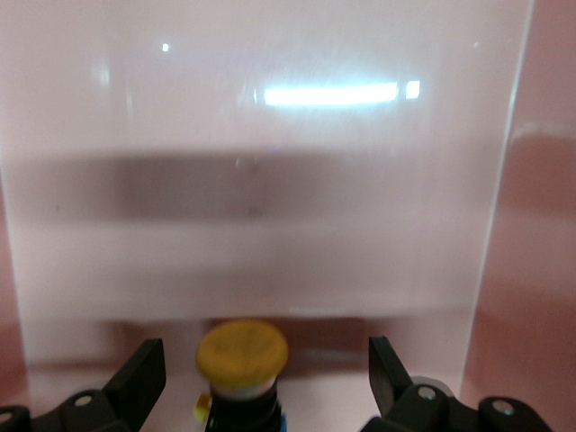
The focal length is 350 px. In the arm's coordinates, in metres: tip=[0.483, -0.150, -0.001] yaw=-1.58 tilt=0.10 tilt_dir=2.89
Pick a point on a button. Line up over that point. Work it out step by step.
Button: pixel (241, 361)
Where the gripper would land: (267, 344)
Offset right in the image ≈ -0.010 m
Offset up in the image ≈ 0.002 m
Image right, in the arm's axes = (cos(yaw), sin(yaw)) = (cos(-1.58), sin(-1.58)) = (-0.009, -1.000)
Image up, in the arm's axes = (-sin(yaw), cos(yaw)) = (1.000, -0.009)
Move = offset right × image right + offset up × image up = -0.010 × (-0.009, -1.000) + 0.002 × (1.000, -0.009) = (0.002, 0.010) m
New position = tip + move = (0.483, -0.150) + (0.002, 0.010) = (0.485, -0.140) m
Distance to move = √(0.002² + 0.010²) = 0.010 m
Lined up before moving (within 0.02 m)? 0.010 < 0.02, so yes
